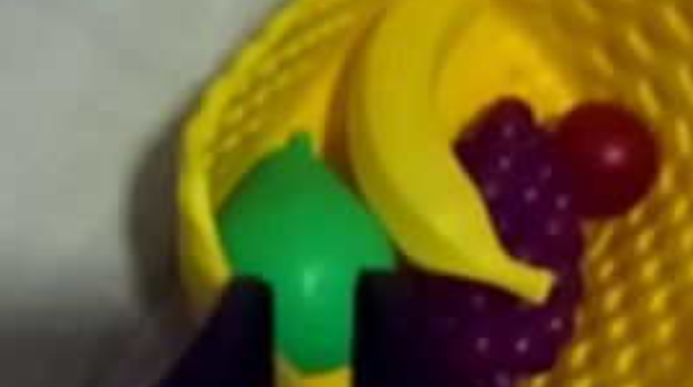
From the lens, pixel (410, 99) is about 33.8cm away.
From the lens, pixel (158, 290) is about 33.7cm away.
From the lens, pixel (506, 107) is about 37.8cm away.
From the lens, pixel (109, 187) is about 33.7cm away.
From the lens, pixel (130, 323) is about 33.1cm away.
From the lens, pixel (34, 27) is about 33.8cm away.
